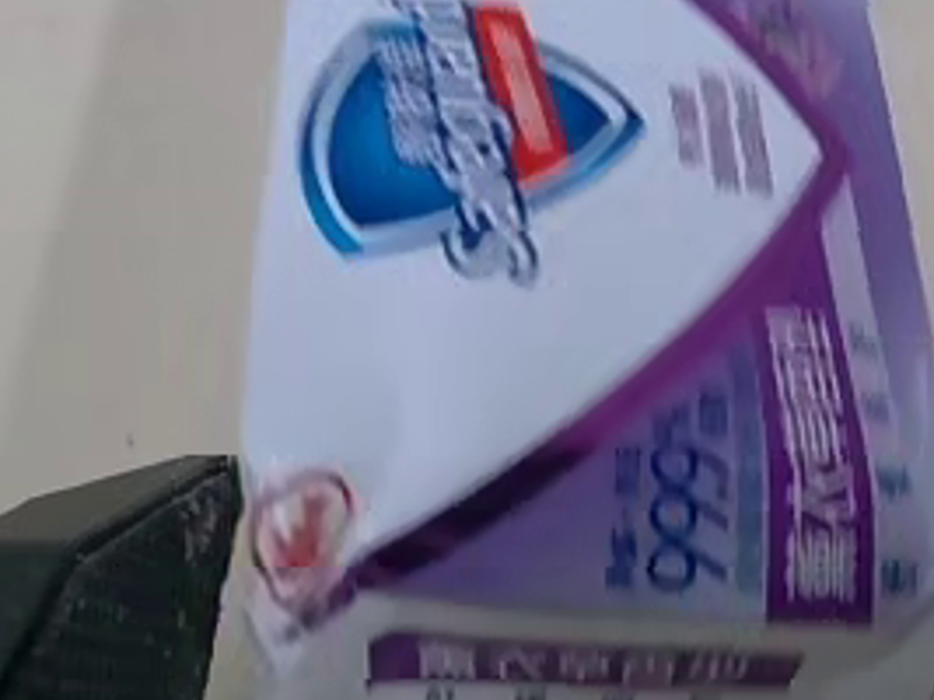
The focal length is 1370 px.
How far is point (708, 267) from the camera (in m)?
0.110
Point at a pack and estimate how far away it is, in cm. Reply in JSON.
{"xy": [589, 467], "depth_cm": 9.9}
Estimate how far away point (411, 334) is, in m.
0.106
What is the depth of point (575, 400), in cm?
10.1
